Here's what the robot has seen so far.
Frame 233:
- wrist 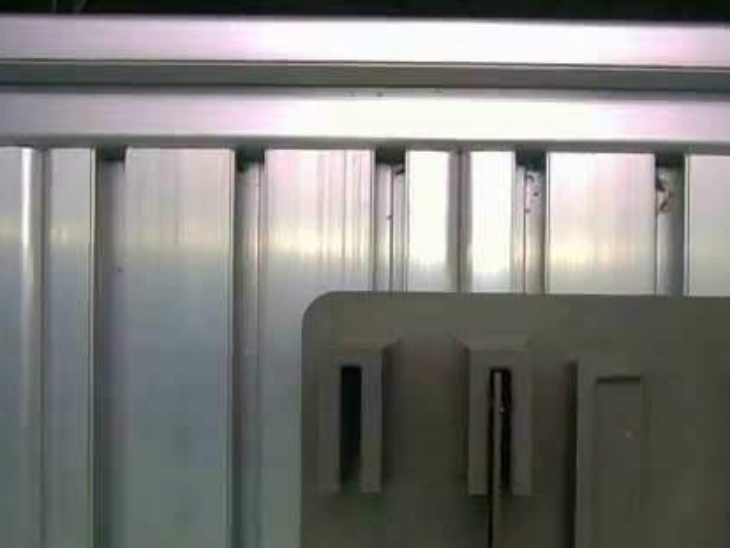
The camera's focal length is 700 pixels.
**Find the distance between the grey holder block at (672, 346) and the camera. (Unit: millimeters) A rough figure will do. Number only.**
182

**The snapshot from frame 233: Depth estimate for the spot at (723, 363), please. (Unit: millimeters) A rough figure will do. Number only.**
180

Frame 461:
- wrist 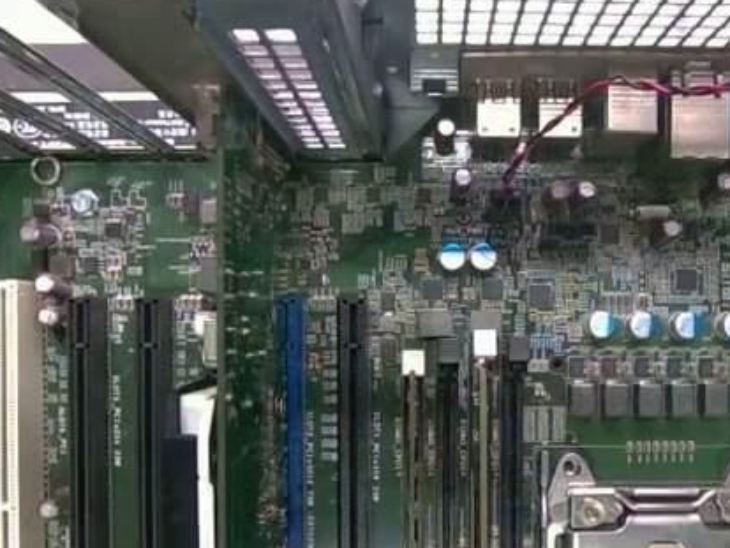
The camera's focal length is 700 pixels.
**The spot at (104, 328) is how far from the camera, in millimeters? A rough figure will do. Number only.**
224

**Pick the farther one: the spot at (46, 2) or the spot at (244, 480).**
spot at (244, 480)

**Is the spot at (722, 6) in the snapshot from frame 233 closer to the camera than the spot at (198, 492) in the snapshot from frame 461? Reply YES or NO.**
NO

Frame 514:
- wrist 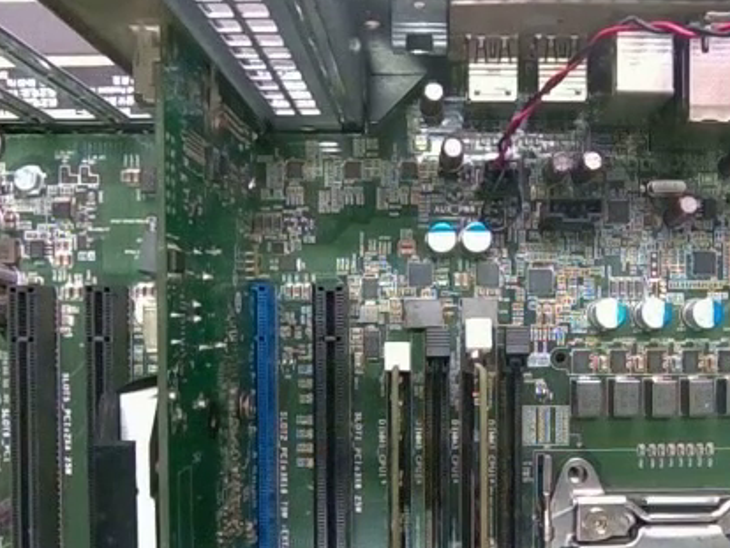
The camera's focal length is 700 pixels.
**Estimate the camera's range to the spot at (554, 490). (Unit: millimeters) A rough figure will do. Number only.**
185

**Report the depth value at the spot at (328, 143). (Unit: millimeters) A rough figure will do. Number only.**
200

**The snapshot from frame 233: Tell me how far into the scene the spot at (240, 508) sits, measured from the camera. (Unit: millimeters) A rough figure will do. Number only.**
198

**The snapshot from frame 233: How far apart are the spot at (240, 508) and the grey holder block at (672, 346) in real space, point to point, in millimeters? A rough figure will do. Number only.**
129

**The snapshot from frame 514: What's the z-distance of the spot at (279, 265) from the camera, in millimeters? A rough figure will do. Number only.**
198

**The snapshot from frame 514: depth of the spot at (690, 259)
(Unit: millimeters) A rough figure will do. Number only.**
188

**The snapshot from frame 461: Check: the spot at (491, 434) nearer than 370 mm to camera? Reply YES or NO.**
YES

